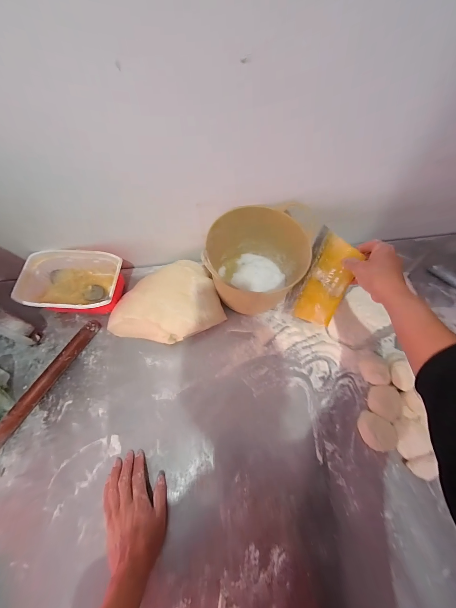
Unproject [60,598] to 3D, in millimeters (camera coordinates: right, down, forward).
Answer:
(-254, 448, 361)

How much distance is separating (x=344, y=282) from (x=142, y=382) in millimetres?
445

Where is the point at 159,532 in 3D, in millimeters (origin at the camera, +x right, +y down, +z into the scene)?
(-108, 359, 374)

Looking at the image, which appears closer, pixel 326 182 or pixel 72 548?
pixel 72 548

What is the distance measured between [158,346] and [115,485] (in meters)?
0.247

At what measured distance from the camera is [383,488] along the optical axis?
16.85 inches

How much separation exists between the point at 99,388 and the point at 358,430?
0.525 meters

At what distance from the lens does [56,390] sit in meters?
0.484

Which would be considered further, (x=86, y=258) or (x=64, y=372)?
(x=86, y=258)

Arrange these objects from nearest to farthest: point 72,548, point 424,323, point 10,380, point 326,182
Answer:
point 424,323, point 72,548, point 10,380, point 326,182

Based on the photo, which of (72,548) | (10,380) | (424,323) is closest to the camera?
(424,323)

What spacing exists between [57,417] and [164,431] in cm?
21.1

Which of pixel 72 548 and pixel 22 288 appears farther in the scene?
pixel 22 288

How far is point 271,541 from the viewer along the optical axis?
39.4cm

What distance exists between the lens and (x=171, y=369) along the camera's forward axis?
50.5 cm

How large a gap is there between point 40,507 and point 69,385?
19.8 cm

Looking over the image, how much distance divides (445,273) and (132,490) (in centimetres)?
82.6

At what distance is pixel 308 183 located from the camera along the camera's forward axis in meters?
0.596

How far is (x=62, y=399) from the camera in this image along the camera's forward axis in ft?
1.561

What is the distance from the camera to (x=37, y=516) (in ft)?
1.305

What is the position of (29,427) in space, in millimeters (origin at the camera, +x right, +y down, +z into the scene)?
(-379, 236, 454)

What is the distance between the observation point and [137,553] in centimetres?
34.9

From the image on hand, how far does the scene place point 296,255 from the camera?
1.674 feet
